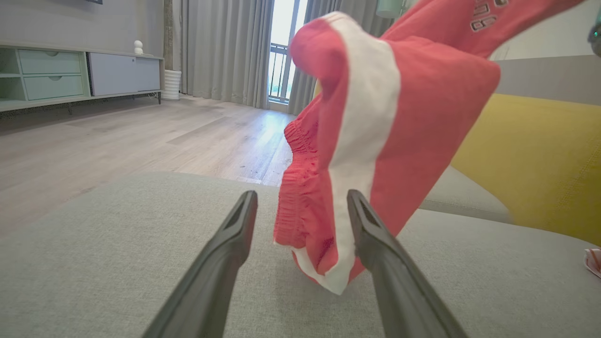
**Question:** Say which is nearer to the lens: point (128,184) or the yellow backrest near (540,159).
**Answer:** Point (128,184).

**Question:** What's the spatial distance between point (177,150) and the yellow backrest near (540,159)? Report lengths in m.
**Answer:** 1.697 meters.

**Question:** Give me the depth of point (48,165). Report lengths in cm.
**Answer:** 101.9 centimeters.

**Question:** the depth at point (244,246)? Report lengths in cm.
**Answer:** 8.0 centimeters.

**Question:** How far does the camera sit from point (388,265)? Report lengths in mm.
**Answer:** 70 millimeters.

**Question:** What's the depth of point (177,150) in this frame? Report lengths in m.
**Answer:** 1.445 meters.

